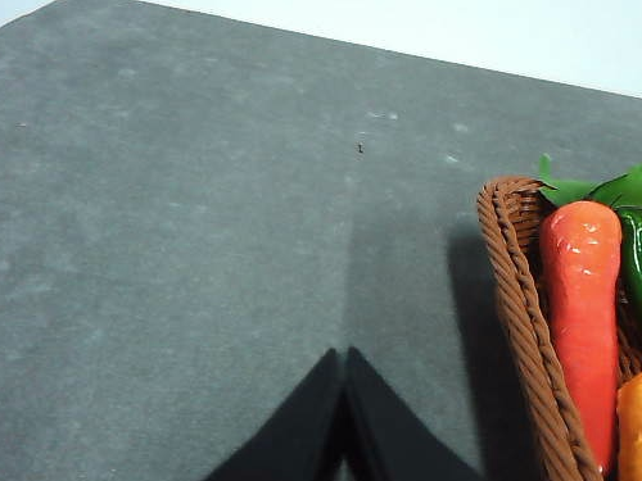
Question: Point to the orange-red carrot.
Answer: (581, 302)

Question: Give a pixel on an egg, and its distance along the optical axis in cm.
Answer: The camera can't see the egg from here.

